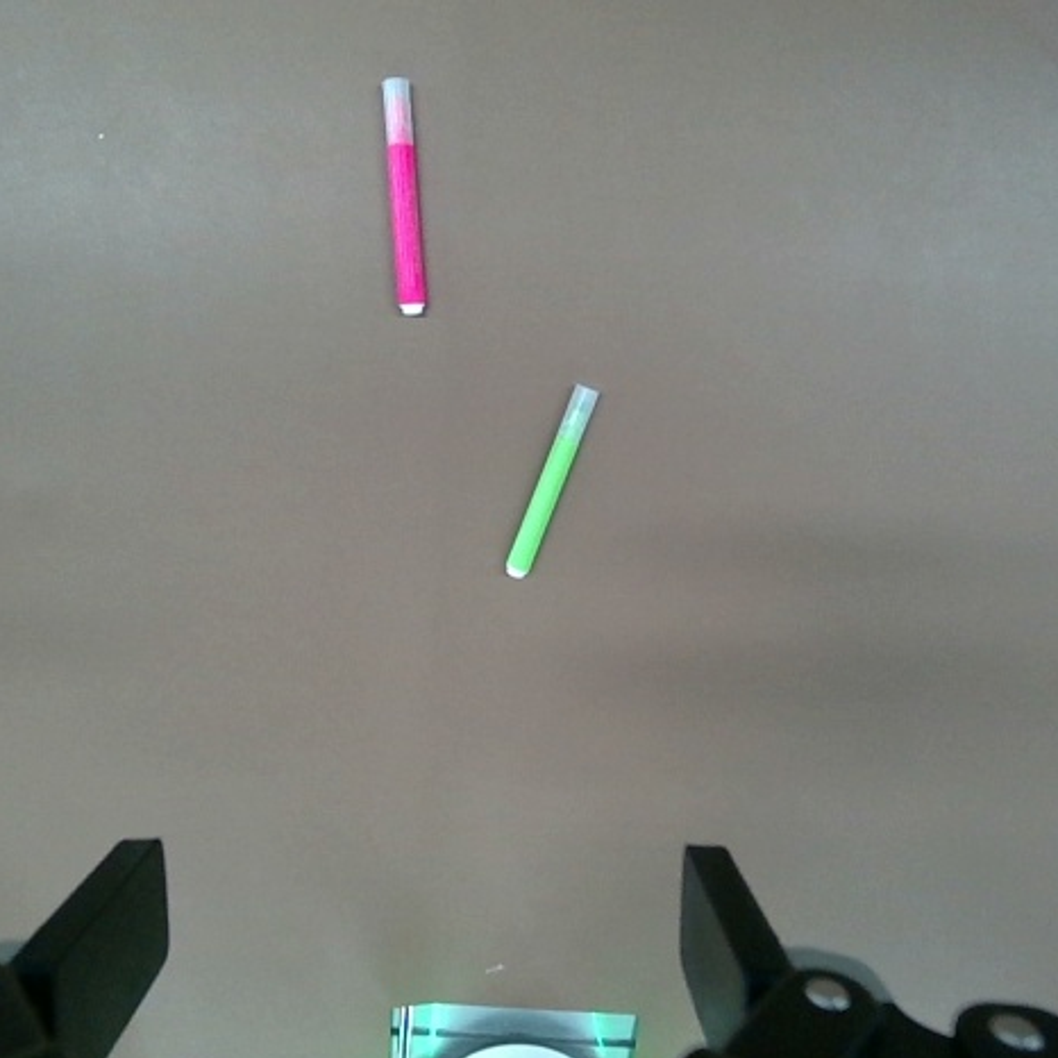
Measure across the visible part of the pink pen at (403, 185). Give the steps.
Actual size ≈ 13.4 cm
Edges: (395, 78), (413, 313)
Size in pixels = √((413 - 395)² + (313 - 78)²) = 236 px
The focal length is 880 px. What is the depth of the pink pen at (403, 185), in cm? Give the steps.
Distance from the camera = focal length × actual size / size in pixels = 880 × 13.4 / 236 = 50.0 cm
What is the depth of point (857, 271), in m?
0.542
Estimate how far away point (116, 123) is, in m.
0.519
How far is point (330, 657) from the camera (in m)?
0.608
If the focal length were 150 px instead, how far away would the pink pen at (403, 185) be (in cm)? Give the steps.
Distance from the camera = focal length × actual size / size in pixels = 150 × 13.4 / 236 = 8.5 cm
